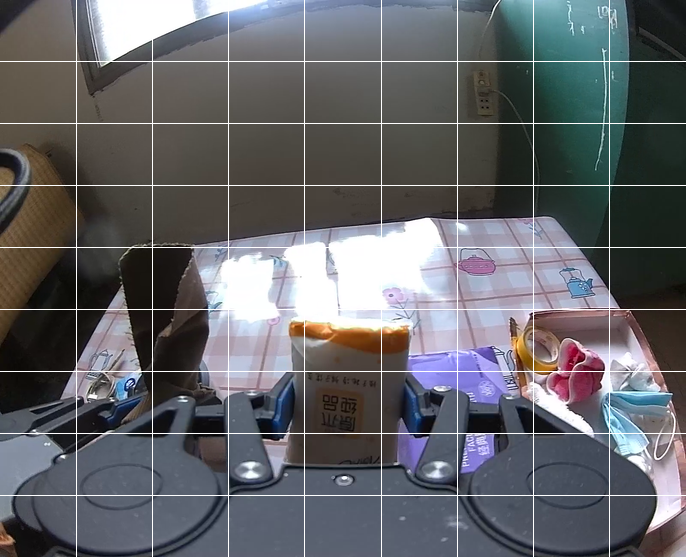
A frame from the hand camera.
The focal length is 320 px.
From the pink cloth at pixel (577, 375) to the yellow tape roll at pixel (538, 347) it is 7.6 cm.
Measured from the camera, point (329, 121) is 89.7 cm away.
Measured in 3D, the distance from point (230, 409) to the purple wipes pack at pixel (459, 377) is 20.9 cm.
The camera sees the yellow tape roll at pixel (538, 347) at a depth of 32.0 cm.
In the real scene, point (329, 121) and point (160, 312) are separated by 94.7 cm, point to point.
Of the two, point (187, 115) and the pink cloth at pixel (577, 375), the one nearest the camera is the pink cloth at pixel (577, 375).
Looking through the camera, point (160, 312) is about 15.3 cm away.
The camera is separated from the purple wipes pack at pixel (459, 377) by 24.8 cm.
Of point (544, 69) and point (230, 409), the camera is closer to point (230, 409).
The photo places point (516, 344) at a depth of 31.6 cm.
